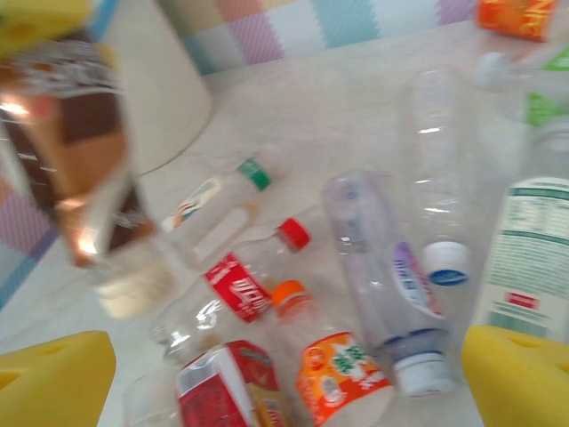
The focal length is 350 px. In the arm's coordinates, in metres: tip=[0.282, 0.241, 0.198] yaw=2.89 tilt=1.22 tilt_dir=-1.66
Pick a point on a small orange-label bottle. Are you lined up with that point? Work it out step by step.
Small orange-label bottle: at (333, 372)
Spot straight below the gripper: below the image
Gap right in the image ≈ -0.025 m
Gap up in the image ≈ 0.032 m
Image right, in the arm's axes = (cos(yaw), sin(yaw)) = (cos(2.89), sin(2.89)) = (-0.969, 0.249)
Image up, in the arm's axes = (-sin(yaw), cos(yaw)) = (-0.249, -0.969)
Move = gap right × image right + gap up × image up = -0.025 × (-0.969, 0.249) + 0.032 × (-0.249, -0.969) = (0.016, -0.037) m
New position = tip + move = (0.282, 0.241) + (0.016, -0.037) = (0.298, 0.204) m
Length of the move = √(0.016² + (-0.037)²) = 0.040 m
Lined up (within 0.02 m)? 0.040 ≥ 0.02, so no
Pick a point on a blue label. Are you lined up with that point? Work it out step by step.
Blue label: at (396, 276)
Spot straight below the gripper: below the image
Gap right in the image ≈ 0.024 m
Gap up in the image ≈ 0.089 m
Image right, in the arm's axes = (cos(yaw), sin(yaw)) = (cos(2.89), sin(2.89)) = (-0.969, 0.249)
Image up, in the arm's axes = (-sin(yaw), cos(yaw)) = (-0.249, -0.969)
Move = gap right × image right + gap up × image up = 0.024 × (-0.969, 0.249) + 0.089 × (-0.249, -0.969) = (-0.045, -0.080) m
New position = tip + move = (0.282, 0.241) + (-0.045, -0.080) = (0.237, 0.161) m
Length of the move = √((-0.045)² + (-0.080)²) = 0.092 m
Lined up (within 0.02 m)? 0.092 ≥ 0.02, so no
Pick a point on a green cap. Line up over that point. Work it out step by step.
Green cap: at (255, 174)
Spot straight below the gripper: below the image
Gap right in the image ≈ -0.094 m
Gap up in the image ≈ 0.253 m
Image right, in the arm's axes = (cos(yaw), sin(yaw)) = (cos(2.89), sin(2.89)) = (-0.969, 0.249)
Image up, in the arm's axes = (-sin(yaw), cos(yaw)) = (-0.249, -0.969)
Move = gap right × image right + gap up × image up = -0.094 × (-0.969, 0.249) + 0.253 × (-0.249, -0.969) = (0.028, -0.269) m
New position = tip + move = (0.282, 0.241) + (0.028, -0.269) = (0.310, -0.028) m
Length of the move = √(0.028² + (-0.269)²) = 0.270 m
Already lined up (within 0.02 m)? 0.270 ≥ 0.02, so no
